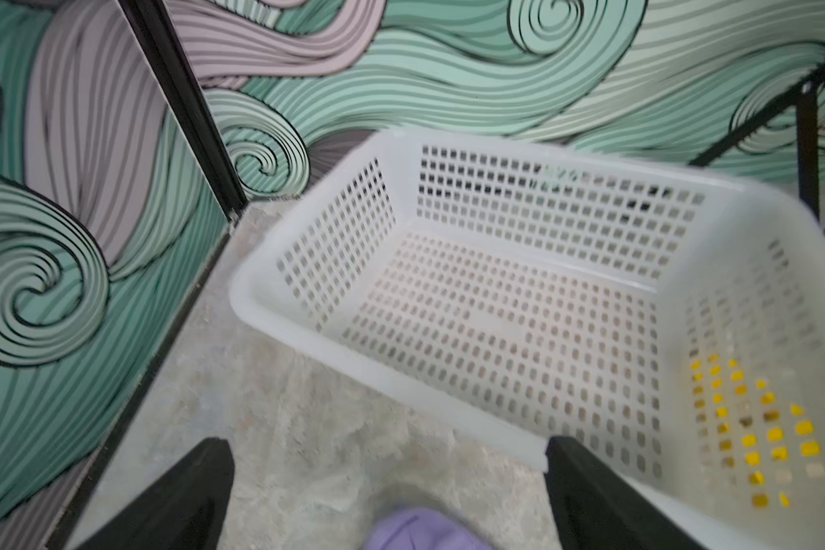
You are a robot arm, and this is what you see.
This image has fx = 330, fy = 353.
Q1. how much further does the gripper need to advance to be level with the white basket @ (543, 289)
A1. Something like 21.2 centimeters.

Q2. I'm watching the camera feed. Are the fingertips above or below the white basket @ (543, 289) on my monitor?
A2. The fingertips appear below the white basket @ (543, 289) in the photo.

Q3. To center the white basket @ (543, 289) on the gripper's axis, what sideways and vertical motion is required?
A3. Go 15.2 centimeters to the right and 7.7 centimeters down.

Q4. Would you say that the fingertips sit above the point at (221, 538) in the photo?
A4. Yes.

